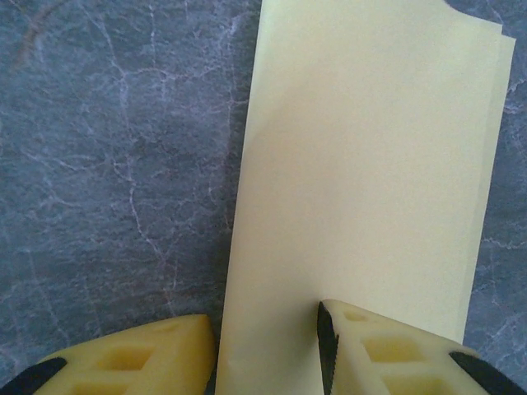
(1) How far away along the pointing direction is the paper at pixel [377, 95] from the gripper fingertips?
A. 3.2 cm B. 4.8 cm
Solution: A
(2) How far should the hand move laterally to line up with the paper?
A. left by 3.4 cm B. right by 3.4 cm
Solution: B
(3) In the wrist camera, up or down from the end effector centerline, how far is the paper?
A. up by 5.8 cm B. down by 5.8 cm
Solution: A
